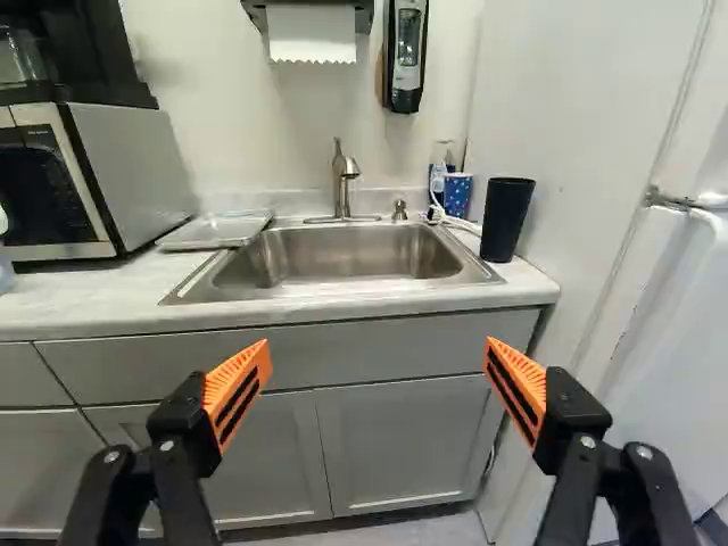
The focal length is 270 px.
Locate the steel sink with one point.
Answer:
(340,258)

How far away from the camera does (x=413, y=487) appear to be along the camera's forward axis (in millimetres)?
796

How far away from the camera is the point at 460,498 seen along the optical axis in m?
0.848

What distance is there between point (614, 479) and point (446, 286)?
0.421m

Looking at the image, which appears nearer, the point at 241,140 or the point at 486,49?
the point at 486,49

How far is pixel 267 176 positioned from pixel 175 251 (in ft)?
1.326

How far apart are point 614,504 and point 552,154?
0.584 m

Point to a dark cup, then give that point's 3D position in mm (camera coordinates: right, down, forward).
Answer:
(505, 220), at (269, -130, 556)

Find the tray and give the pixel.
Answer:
[217,231]

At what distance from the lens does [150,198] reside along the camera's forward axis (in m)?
0.691

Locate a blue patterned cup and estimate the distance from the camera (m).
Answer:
(456, 193), 0.844 m

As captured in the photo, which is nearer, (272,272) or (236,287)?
(236,287)

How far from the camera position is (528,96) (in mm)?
575

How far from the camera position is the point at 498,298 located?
50.1cm

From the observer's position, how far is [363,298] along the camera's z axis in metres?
0.484

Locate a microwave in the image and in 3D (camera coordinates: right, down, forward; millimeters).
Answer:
(135,171), at (-568, -268, 639)

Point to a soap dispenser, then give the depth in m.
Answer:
(405, 55), 0.738 m

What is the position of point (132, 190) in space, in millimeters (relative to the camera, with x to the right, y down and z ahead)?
(-563, -217, 625)

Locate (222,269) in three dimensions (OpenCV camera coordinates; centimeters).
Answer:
(-33.4, -3.2, 59.7)

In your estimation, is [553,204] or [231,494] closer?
[553,204]

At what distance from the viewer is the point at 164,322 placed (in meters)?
0.450

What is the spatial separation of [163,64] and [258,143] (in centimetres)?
31.0

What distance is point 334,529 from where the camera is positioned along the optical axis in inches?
33.62
